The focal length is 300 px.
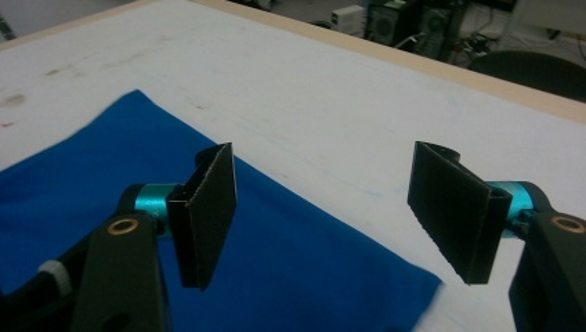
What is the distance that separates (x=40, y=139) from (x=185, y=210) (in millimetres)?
329

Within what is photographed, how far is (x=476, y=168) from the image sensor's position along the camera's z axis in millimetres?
252

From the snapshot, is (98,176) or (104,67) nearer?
(98,176)

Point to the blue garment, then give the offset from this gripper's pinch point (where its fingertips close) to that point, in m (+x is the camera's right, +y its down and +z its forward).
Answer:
(289,270), offset (-0.010, 0.057, 0.075)

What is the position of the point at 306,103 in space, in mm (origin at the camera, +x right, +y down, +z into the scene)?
(16, -69, 328)

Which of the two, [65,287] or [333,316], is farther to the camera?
[333,316]

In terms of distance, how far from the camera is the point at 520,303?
0.231 feet

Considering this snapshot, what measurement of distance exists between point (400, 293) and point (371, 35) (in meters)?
1.606

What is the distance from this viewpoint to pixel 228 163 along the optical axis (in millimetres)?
107

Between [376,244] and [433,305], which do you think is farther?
[376,244]

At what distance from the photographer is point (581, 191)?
23.2 cm

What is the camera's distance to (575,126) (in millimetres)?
285

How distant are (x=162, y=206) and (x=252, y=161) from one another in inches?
7.53

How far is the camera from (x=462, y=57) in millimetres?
1700

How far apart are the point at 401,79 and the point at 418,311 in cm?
26.5

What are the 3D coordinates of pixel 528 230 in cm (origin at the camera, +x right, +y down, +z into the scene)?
(5.5, 1.5, 6.9)

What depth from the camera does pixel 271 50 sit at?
1.380ft

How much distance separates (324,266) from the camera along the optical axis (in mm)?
187
